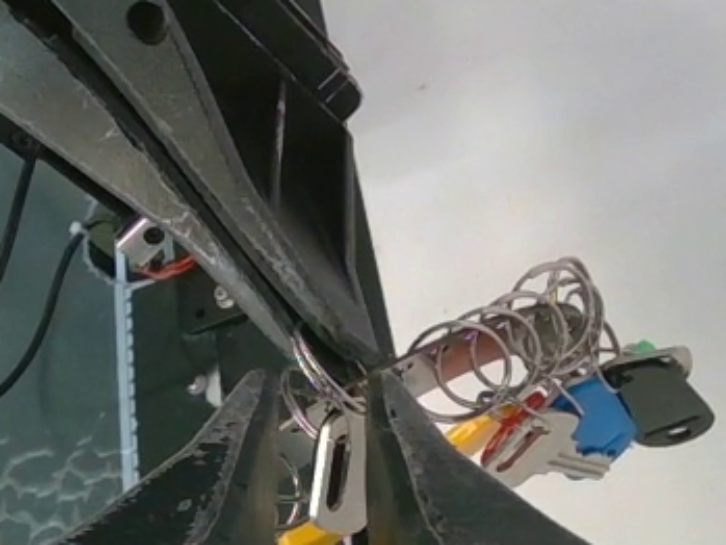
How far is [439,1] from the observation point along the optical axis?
556 millimetres

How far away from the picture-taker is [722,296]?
16.18 inches

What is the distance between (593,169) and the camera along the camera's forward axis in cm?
46.4

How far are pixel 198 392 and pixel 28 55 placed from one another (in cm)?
33.8

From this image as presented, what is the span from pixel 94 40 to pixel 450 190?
1.089 ft

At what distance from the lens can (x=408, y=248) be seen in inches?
19.27

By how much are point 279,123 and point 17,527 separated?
39.5cm

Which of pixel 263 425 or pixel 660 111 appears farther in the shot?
pixel 660 111

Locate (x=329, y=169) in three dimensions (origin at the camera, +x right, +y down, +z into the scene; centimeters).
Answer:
(-0.8, -2.5, 22.0)

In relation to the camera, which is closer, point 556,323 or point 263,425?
point 263,425

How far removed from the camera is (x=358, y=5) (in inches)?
23.01

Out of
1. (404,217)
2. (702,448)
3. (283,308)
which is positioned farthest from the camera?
(404,217)

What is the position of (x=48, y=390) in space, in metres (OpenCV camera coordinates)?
(-0.195, 0.073, 0.544)

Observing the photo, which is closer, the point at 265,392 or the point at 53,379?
the point at 265,392

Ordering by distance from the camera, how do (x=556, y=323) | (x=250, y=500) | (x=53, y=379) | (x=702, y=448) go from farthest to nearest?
(x=53, y=379)
(x=702, y=448)
(x=556, y=323)
(x=250, y=500)

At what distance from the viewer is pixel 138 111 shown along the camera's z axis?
18.2 cm

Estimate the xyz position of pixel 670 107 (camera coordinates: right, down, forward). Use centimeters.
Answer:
(15.6, -8.4, 46.1)

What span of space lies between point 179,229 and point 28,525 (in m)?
0.394

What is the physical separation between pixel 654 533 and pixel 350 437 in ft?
0.821

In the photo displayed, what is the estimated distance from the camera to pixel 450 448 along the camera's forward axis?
0.353 ft

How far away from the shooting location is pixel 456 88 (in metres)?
0.522

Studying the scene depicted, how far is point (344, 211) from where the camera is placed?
0.688 feet
